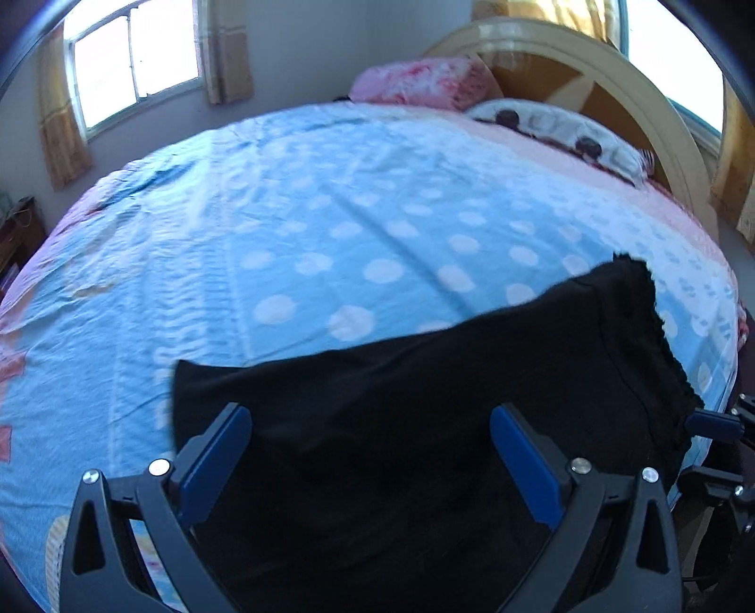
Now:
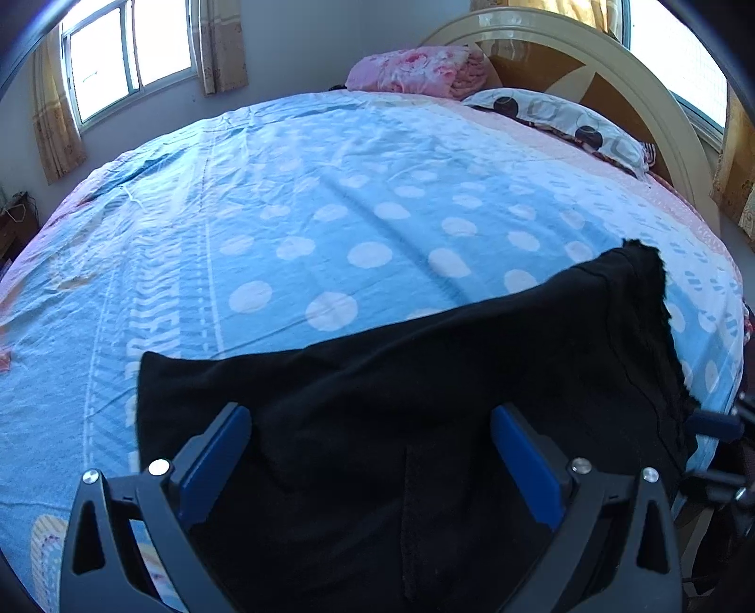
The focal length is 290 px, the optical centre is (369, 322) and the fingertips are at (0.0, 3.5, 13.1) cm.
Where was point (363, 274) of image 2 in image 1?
[378, 289]
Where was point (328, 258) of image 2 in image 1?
[345, 275]
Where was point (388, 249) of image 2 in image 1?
[399, 265]
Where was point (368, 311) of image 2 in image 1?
[383, 323]
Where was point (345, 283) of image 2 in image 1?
[362, 298]
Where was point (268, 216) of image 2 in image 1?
[286, 233]
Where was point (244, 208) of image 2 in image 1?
[261, 224]
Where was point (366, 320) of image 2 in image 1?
[382, 331]
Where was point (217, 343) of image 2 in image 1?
[245, 352]
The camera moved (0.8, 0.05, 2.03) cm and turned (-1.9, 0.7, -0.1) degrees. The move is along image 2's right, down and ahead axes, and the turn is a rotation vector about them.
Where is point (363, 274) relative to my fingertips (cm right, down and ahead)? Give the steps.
Same point in image 1: (378, 289)
Lens distortion: small
Corrected for the turn = (378, 289) rotated by (1.9, -0.7, 0.1) degrees = (375, 279)
Shift in x = 375 - 363 = 12 px
Pixels from centre = 375 - 369 = 6 px
Depth = (focal length * move right - pixels from centre * move ahead) / shift = (290 * 0.8 - 6 * 2.03) / 12 = (232 - 12.18) / 12 = 219.82 / 12 = 18.3 cm
Right of the camera = (x - centre x) * depth / focal length = (363 - 369) * 18.3 / 290 = -0.4 cm
Down from the camera = (y - centre y) * depth / focal length = (274 - 322) * 18.3 / 290 = -3.0 cm
Offset = (right, down, depth) - fingertips = (-0.4, -3.0, 18.3) - (0.0, 3.5, 13.1) = (-0.4, -6.5, 5.2) cm
Between the fingers? no
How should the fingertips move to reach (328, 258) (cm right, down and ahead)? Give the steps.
Same point in image 1: (345, 275)
Lens distortion: too large to triangulate
Depth by eye ~ 20.4 cm
Right of the camera = (x - centre x) * depth / focal length = (328 - 369) * 20.4 / 290 = -2.9 cm
Down from the camera = (y - centre y) * depth / focal length = (258 - 322) * 20.4 / 290 = -4.5 cm
Offset = (right, down, depth) - fingertips = (-2.9, -4.5, 20.4) - (0.0, 3.5, 13.1) = (-2.9, -8.0, 7.3) cm
Between the fingers? no
